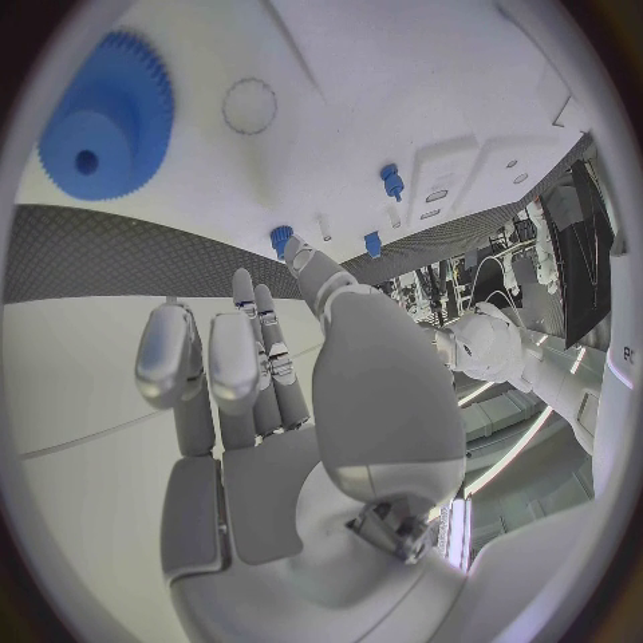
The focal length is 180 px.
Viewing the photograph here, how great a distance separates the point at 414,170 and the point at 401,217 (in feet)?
0.26

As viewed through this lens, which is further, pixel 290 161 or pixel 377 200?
pixel 377 200

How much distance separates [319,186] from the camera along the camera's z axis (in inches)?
4.68

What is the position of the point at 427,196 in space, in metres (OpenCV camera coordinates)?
(0.111, -0.100, 0.143)

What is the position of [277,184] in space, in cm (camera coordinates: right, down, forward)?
(-2.5, -7.3, 10.5)

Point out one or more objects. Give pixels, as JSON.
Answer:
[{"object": "blue gear", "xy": [107, 117]}]

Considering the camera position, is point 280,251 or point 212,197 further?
point 280,251

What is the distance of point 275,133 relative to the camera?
0.07 meters

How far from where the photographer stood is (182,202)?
0.286ft

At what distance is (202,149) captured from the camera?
0.06 meters

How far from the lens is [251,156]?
3.08 inches

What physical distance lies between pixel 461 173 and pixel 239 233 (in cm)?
20.8

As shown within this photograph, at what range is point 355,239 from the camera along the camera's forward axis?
0.23 m

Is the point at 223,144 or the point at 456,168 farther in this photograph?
the point at 456,168

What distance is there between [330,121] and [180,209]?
10.1 centimetres

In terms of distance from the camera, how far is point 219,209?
0.353 feet

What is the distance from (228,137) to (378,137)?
85mm

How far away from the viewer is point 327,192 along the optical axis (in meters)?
0.13
